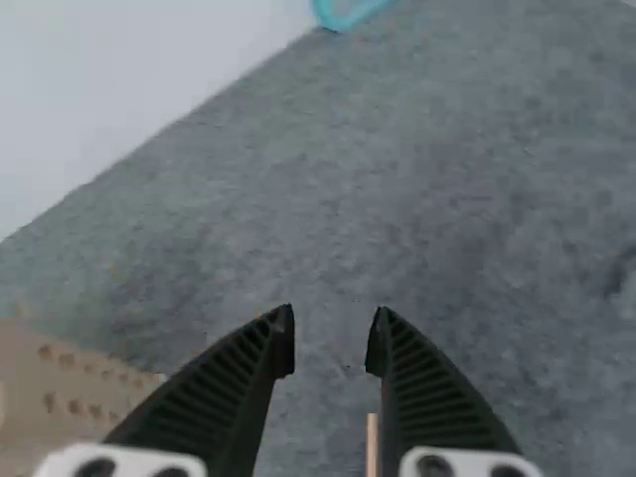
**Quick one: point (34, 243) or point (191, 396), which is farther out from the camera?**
point (34, 243)

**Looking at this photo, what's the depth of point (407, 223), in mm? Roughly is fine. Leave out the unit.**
326

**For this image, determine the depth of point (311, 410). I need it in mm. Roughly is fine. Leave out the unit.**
298

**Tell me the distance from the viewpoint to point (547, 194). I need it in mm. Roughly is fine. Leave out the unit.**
307

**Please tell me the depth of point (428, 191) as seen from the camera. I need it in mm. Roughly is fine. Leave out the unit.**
331

